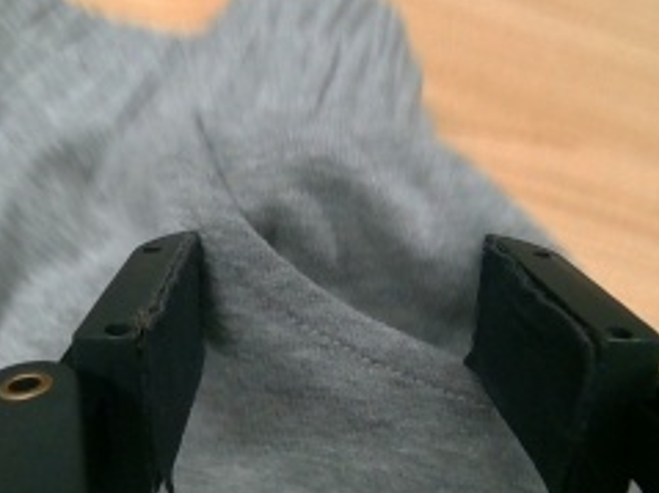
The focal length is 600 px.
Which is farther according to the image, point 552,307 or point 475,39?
point 475,39

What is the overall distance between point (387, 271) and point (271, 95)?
6.7 cm

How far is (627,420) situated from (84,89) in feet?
0.454

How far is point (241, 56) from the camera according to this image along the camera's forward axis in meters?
0.168

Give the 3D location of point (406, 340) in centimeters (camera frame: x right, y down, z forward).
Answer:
(1.3, 1.7, 10.6)

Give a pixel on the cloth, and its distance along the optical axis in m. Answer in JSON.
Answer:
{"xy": [357, 356], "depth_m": 0.102}

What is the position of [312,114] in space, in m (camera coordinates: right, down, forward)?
(-0.005, -0.034, 0.155)

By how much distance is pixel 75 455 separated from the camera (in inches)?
2.13

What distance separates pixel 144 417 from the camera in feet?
0.228

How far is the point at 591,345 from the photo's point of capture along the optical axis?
0.239 ft

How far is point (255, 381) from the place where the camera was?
0.334 feet

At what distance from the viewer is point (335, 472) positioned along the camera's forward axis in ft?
0.307

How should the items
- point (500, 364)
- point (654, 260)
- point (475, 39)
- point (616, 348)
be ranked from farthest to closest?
1. point (475, 39)
2. point (654, 260)
3. point (500, 364)
4. point (616, 348)

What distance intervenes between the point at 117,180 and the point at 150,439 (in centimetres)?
7.3

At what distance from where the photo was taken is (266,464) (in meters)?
0.094

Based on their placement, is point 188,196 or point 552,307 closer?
point 552,307

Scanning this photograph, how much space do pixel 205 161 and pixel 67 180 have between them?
3.0 cm

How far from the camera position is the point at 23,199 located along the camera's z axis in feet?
0.397
